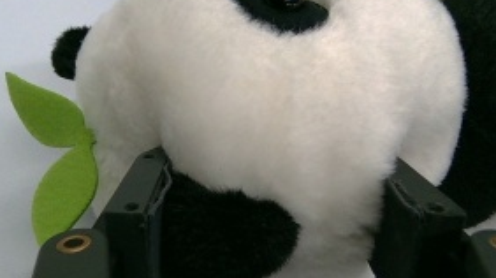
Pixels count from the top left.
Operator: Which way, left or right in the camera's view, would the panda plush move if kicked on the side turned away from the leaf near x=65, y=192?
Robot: left
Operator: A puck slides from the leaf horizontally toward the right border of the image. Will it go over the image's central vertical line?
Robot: yes
